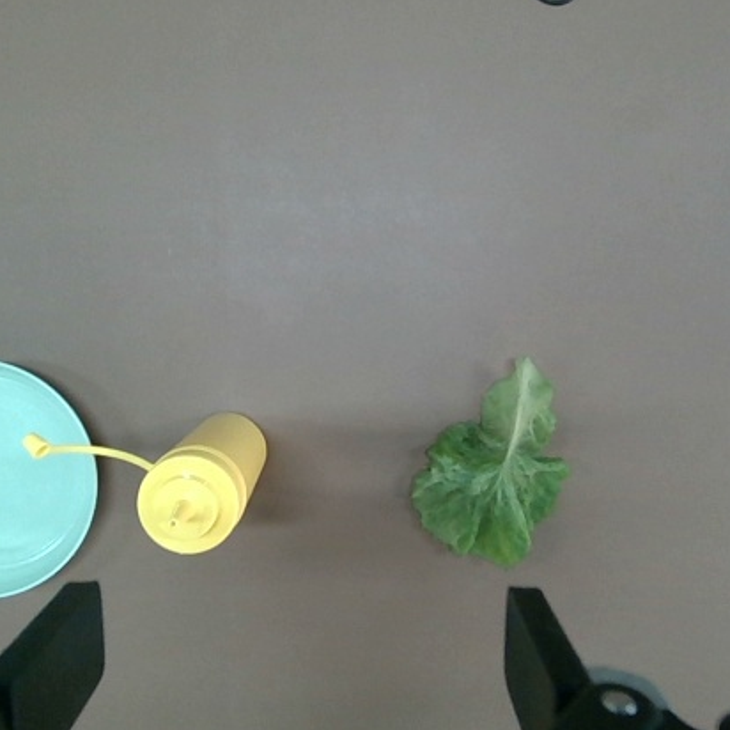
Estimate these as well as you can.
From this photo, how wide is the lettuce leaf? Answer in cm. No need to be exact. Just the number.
11
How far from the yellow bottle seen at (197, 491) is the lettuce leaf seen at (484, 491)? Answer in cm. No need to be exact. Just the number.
25
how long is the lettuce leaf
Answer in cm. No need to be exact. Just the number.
16
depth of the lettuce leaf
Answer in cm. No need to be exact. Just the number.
56
